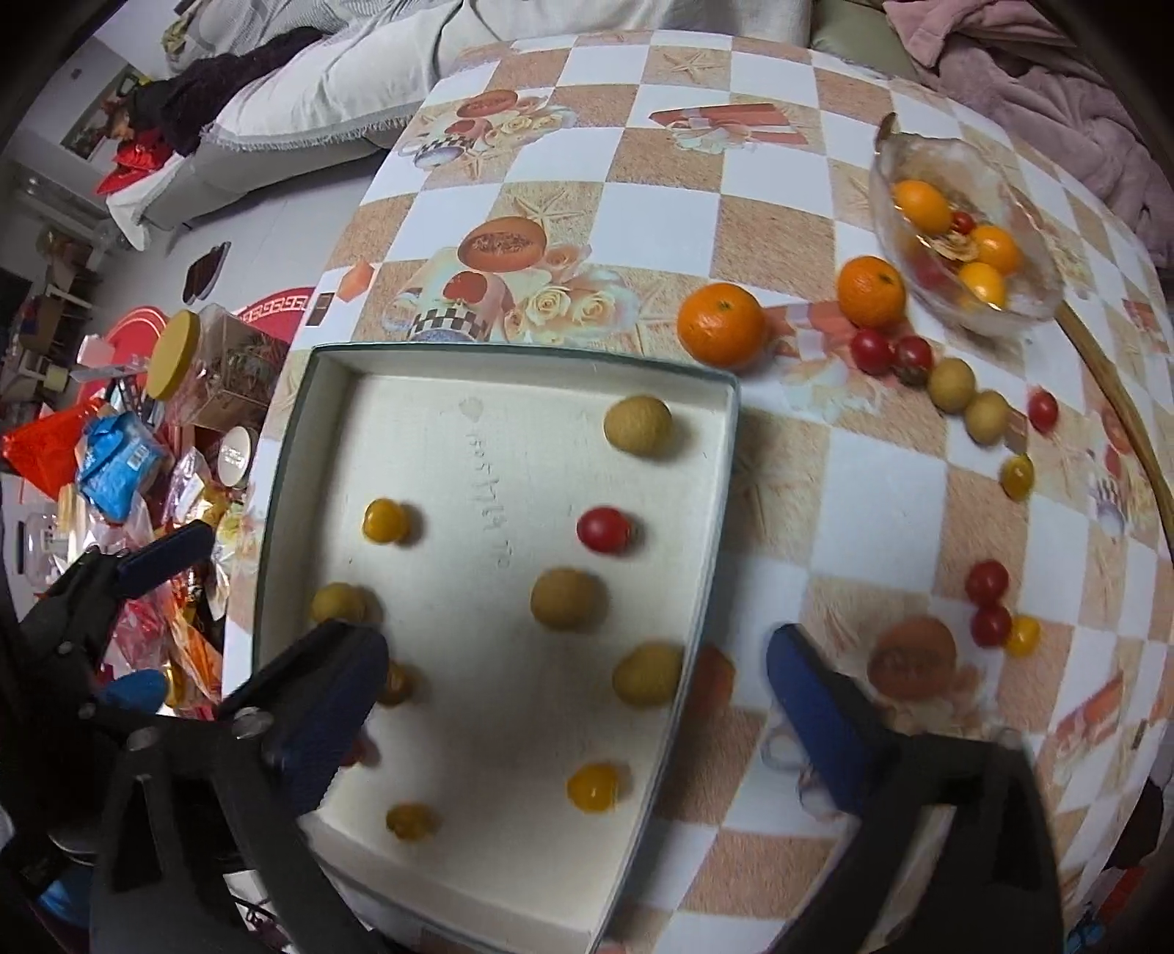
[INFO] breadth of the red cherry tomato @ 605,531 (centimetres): 2
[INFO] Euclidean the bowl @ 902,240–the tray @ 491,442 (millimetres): 219
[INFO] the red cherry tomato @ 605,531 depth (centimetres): 17
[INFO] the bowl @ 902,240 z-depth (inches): 5
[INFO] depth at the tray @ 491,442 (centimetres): 20
